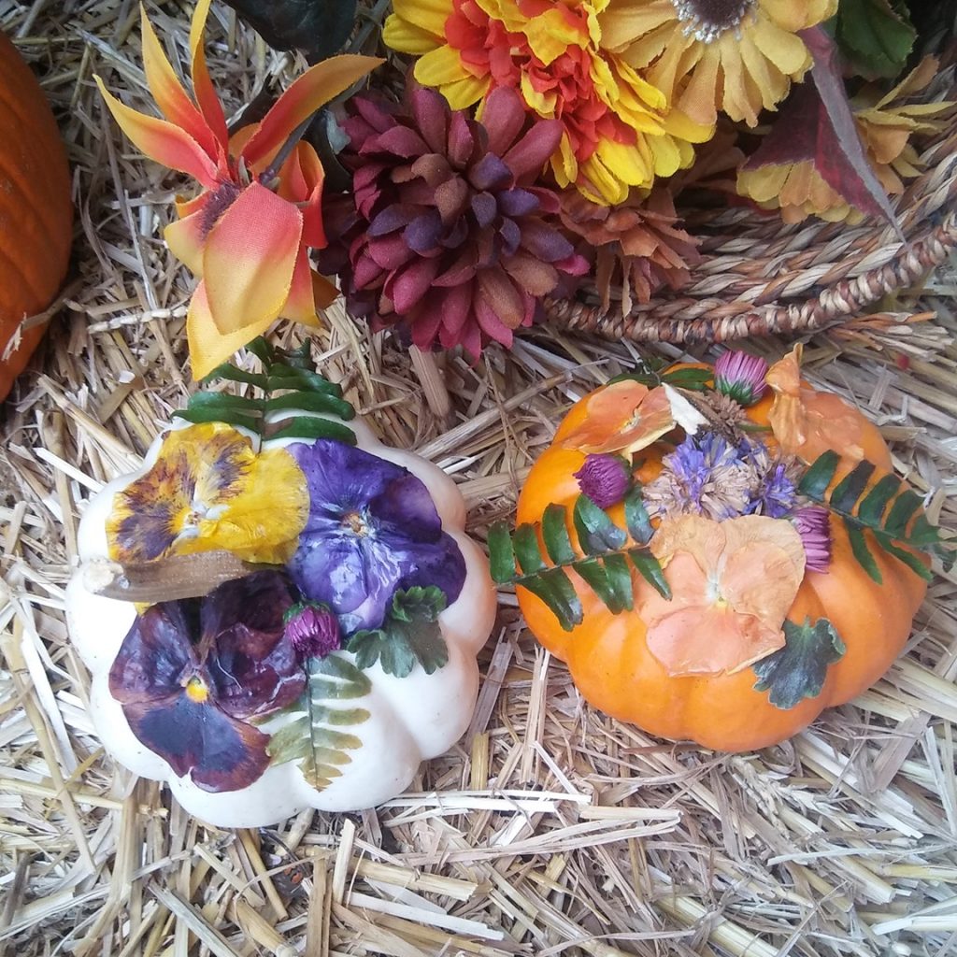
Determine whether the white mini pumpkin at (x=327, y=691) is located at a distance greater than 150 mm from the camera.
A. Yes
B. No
A.

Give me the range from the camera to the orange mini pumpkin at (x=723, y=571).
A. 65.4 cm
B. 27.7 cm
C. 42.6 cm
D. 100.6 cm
B.

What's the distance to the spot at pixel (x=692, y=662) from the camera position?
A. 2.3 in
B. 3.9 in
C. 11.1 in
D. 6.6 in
C.

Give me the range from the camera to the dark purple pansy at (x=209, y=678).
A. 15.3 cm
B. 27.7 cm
B.

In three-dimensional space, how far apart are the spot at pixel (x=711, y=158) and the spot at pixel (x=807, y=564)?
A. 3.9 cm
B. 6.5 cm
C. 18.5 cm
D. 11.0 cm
D.

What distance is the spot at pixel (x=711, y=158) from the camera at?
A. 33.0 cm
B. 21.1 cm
A.

